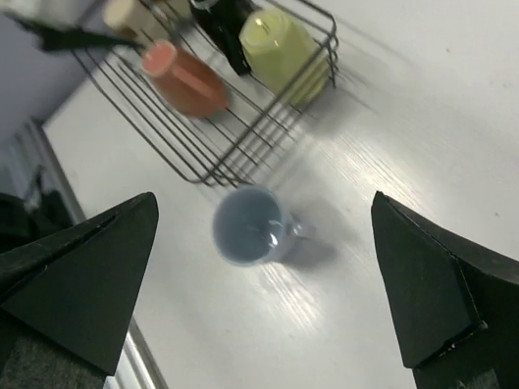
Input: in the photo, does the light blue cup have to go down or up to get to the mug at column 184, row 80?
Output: up
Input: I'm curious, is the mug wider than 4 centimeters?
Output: yep
